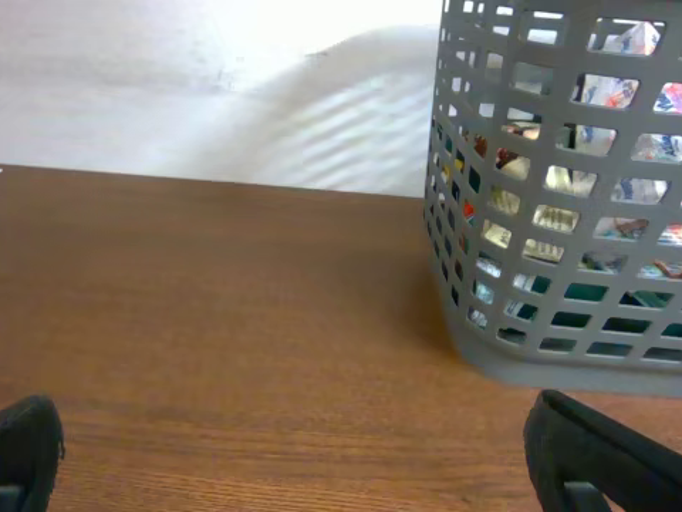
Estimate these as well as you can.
Prompt: From where this photo was taken, how far away is the spot at <516, 105> in cm?
Response: Measured from the camera, the spot at <516, 105> is 24.8 cm away.

Prompt: What depth does the camera see the spot at <328, 73> at in cm?
Response: The range from the camera to the spot at <328, 73> is 54.6 cm.

Prompt: Could you work out the distance between the spot at <328, 73> and the spot at <516, 105> in cm?
Response: The vector from the spot at <328, 73> to the spot at <516, 105> has a length of 34.6 cm.

Prompt: What depth does the camera see the spot at <112, 215> at in cm?
Response: The spot at <112, 215> lies at roughly 51.0 cm from the camera.

Prompt: Is the spot at <441, 309> at a shallower depth than the spot at <198, 221>?
Response: Yep.

Prompt: Is the spot at <41, 297> more distant from the camera than 85 cm?
Response: Nope.

Prompt: How far from the camera would you say the spot at <360, 147> is in cm?
Response: The distance from the camera to the spot at <360, 147> is 59.3 cm.

Prompt: Using depth, how far is the spot at <360, 147> from the spot at <441, 309> in cm?
Response: Straight-line distance, the spot at <360, 147> to the spot at <441, 309>: 26.1 cm.

